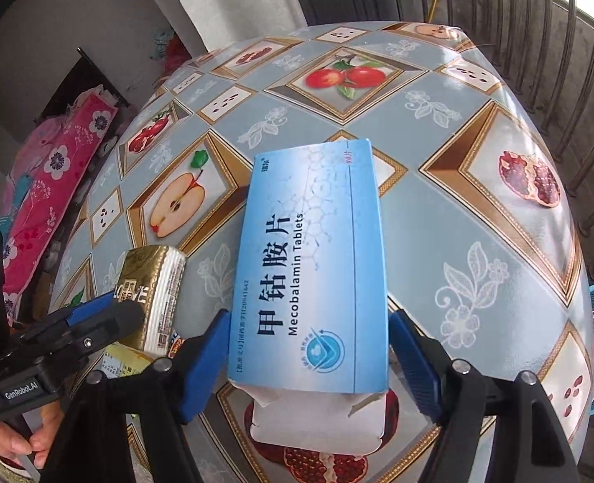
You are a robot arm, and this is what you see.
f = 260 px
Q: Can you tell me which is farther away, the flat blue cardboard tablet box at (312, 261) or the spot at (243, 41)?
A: spot at (243, 41)
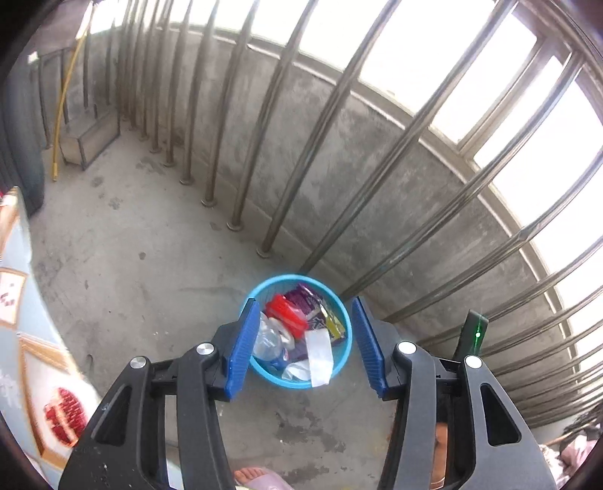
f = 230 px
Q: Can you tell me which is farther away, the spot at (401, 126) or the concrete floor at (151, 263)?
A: concrete floor at (151, 263)
